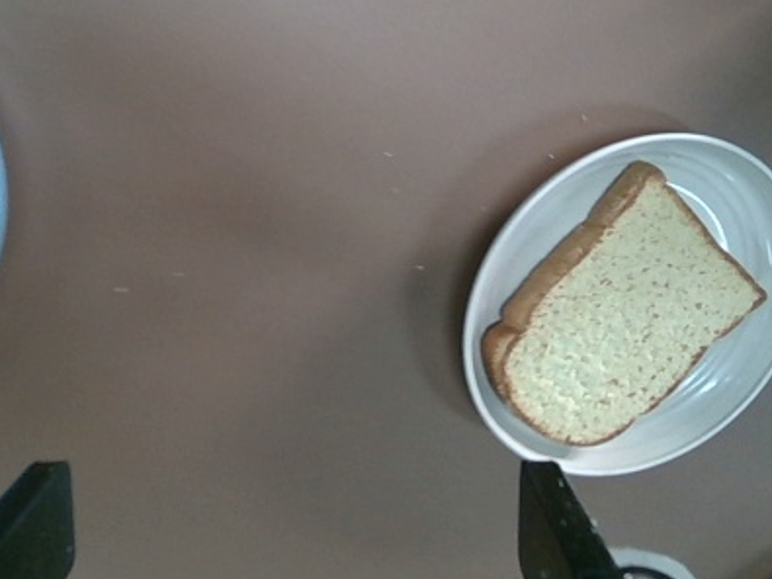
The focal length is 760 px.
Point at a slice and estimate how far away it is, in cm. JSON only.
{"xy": [610, 319], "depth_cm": 40.3}
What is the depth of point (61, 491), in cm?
14.5
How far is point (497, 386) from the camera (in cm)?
39.6
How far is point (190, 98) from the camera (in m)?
0.339
